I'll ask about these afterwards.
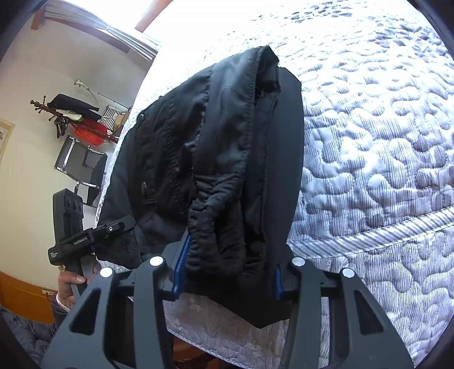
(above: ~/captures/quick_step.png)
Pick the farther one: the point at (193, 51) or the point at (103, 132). point at (103, 132)
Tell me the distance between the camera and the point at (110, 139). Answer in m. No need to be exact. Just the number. 1.9
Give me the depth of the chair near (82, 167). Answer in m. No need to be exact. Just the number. 1.5
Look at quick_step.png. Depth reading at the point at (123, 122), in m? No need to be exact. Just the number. 2.0
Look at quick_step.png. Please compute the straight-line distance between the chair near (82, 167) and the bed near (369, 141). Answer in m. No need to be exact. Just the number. 2.3
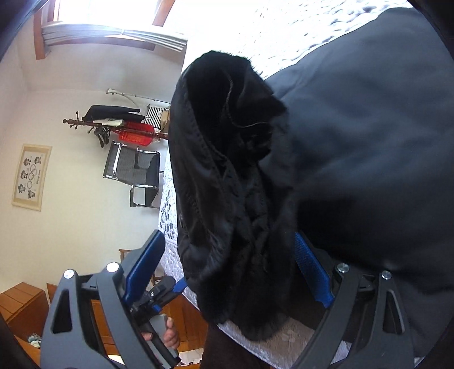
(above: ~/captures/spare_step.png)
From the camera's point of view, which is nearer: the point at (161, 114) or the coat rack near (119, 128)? coat rack near (119, 128)
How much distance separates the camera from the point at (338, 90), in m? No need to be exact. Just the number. 0.1
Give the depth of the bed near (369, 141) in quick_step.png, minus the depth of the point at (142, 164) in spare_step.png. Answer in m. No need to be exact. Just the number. -1.8
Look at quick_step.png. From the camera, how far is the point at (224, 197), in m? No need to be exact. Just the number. 0.1
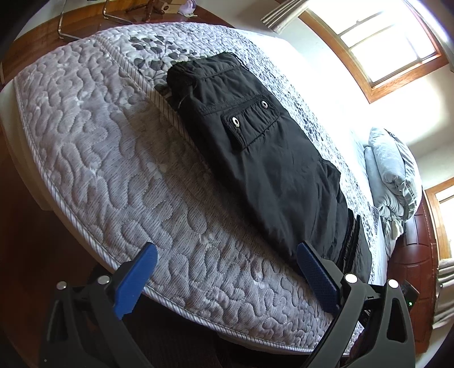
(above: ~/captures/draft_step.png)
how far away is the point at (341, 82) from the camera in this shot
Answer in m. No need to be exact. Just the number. 1.3
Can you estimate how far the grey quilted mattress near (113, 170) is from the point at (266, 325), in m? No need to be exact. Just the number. 0.3
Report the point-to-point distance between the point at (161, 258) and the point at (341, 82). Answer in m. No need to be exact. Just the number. 2.2
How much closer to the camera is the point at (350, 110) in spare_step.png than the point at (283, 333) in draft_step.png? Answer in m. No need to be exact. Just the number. 0.1
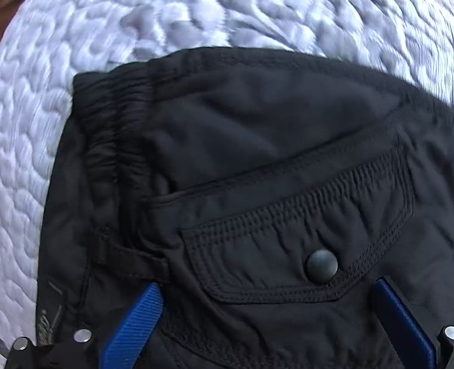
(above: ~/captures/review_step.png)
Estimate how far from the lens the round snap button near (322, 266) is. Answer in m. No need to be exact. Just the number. 0.1
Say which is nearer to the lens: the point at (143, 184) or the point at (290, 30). point at (143, 184)
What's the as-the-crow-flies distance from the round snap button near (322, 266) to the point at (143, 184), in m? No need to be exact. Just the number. 0.1
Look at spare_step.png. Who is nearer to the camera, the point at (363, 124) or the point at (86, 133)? point at (363, 124)
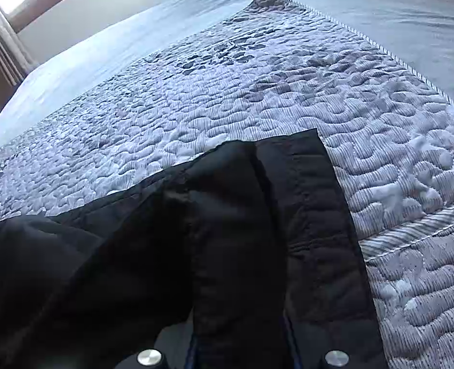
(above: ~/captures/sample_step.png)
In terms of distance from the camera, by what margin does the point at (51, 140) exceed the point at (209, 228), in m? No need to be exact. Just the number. 0.4
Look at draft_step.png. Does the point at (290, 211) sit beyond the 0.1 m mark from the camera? yes
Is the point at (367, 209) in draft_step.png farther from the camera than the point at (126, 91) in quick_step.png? no
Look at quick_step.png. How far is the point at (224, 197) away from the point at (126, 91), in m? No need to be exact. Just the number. 2.8
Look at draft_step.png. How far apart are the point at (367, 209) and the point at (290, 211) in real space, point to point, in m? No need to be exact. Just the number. 0.9
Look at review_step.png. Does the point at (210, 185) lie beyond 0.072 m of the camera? yes
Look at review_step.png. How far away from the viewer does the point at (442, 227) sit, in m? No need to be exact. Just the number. 0.1
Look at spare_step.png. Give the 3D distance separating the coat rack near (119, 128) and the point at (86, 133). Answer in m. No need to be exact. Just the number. 0.6
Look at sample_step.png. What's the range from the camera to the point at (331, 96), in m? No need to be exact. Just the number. 0.3
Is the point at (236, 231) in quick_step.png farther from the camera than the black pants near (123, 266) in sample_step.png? no
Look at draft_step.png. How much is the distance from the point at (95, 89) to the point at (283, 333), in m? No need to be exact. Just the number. 0.4
